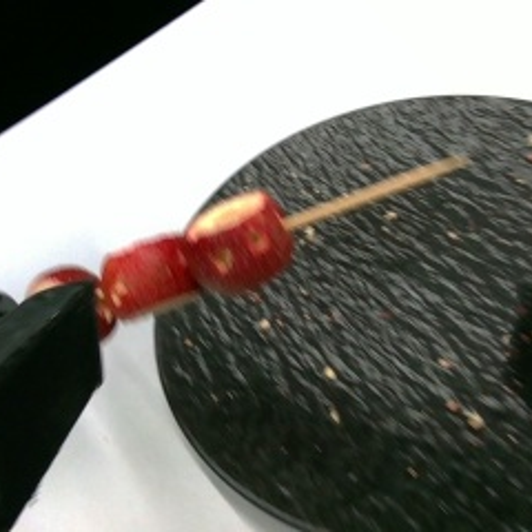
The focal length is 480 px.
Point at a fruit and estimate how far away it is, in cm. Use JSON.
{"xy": [238, 238], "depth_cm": 13.0}
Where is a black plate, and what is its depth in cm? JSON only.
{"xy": [311, 397], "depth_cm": 17.3}
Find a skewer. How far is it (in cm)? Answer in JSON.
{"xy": [417, 176], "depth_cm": 22.5}
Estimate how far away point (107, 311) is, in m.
0.145
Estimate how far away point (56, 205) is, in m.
0.344
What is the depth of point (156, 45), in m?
0.484
